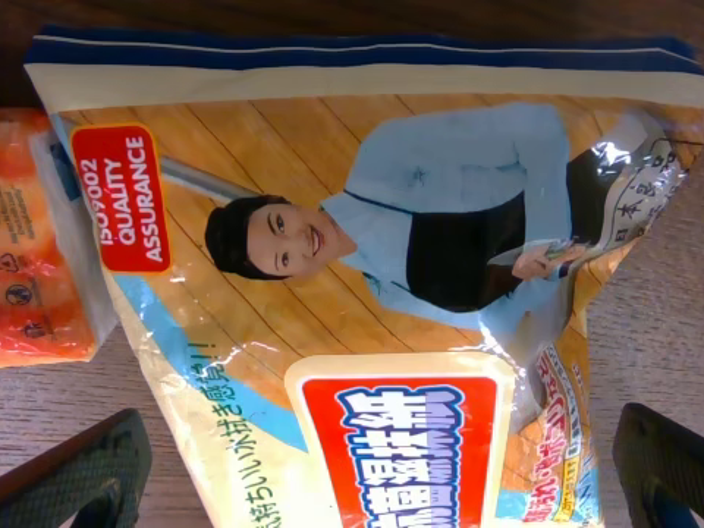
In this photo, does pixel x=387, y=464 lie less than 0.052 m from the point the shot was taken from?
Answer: nope
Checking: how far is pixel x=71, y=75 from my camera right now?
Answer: around 0.094 m
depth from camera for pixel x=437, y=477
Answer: around 0.130 m
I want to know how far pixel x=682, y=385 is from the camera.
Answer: around 0.160 m
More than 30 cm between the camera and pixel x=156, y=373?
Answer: nope
